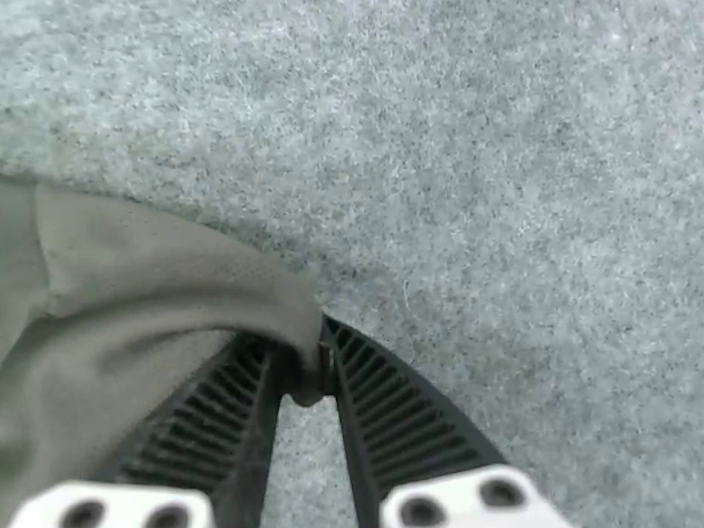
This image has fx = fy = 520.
Question: Estimate the distance between the camera and the point at x=455, y=104. Answer in centimetres. Roughly is fine. Just the number.
Answer: 16

Question: Guess how far the point at x=624, y=28 is from the lens. Answer in centimetres. Roughly is fine. Just the number.
Answer: 16

Question: closer to camera: the point at x=434, y=432 or the point at x=370, y=191?
Answer: point at x=434, y=432

Question: I'm checking: the point at x=601, y=287 further than 20 cm from the camera? Write 1 for yes and 0 for no.
Answer: 0

Question: Give me the range from the camera to the point at x=618, y=392. Answer in centimetres. Roughly is fine. Just the number.
Answer: 16

Question: Looking at this photo, what's the depth of the point at x=553, y=449? Answer in centimetres. Roughly is fine. Just the number.
Answer: 16

